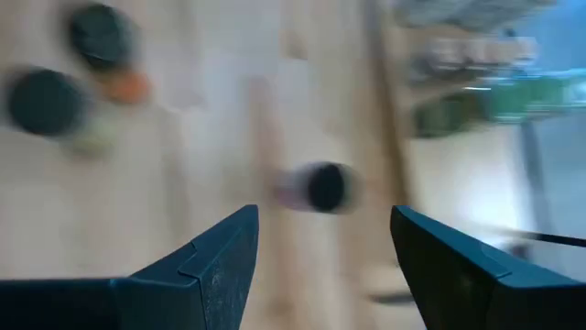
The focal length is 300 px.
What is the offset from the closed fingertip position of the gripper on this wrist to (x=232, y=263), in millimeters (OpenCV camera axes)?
(-27, 6, -34)

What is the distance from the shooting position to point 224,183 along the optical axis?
12.95 inches

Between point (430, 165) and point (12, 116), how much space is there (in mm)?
401

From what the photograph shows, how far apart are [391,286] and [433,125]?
0.221 meters

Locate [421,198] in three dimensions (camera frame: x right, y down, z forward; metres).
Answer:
(0.156, 0.041, 0.371)

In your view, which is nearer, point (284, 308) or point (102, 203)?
point (102, 203)

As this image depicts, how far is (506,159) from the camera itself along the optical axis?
0.436 meters

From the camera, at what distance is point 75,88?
8.22 inches

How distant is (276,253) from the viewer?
34.5 centimetres

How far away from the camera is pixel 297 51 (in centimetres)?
37.1

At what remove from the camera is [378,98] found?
1.349 ft

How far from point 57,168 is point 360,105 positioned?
1.128 feet

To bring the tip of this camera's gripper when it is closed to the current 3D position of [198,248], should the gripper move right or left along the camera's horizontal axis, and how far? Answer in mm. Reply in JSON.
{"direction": "left", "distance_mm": 34}

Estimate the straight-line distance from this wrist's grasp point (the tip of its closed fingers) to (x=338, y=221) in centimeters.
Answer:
27.6

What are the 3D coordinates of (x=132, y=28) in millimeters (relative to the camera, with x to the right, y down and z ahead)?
(-172, -142, 305)

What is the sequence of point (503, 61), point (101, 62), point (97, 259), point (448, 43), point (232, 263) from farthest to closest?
point (503, 61)
point (448, 43)
point (97, 259)
point (101, 62)
point (232, 263)

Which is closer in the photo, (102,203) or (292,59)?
(102,203)

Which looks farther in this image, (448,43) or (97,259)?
(448,43)

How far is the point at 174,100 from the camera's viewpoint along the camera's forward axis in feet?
1.034

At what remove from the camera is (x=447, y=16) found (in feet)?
1.250

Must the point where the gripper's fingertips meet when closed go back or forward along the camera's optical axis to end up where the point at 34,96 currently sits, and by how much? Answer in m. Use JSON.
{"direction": "forward", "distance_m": 0.077}

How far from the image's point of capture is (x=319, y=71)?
381mm

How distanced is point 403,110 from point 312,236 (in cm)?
19.2

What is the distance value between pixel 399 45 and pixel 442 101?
3.52 inches

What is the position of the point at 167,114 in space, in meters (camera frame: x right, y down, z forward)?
(-0.138, -0.054, 0.312)

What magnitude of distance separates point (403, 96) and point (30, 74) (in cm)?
35.5

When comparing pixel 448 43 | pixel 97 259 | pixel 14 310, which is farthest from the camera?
pixel 448 43
